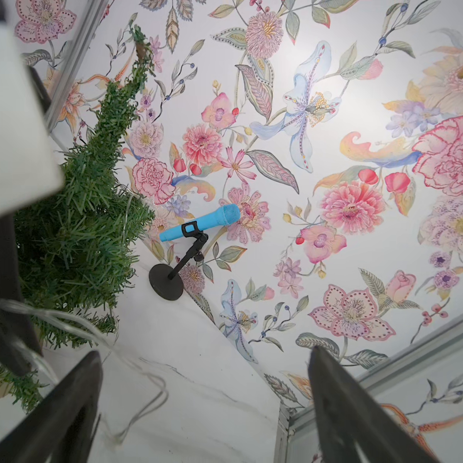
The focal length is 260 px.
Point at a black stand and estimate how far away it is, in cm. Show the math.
Position in the image: (168, 285)
Edges: (157, 294), (201, 231)
Size in the image = √((201 - 157)² + (294 - 231)²) = 77 px
Physical size ≈ 20.2 cm
Distance = focal length × physical size / size in the image = 260 × 20.2 / 77 = 68.2 cm
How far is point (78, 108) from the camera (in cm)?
87.7
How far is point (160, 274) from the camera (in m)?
0.74
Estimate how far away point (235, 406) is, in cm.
61.1
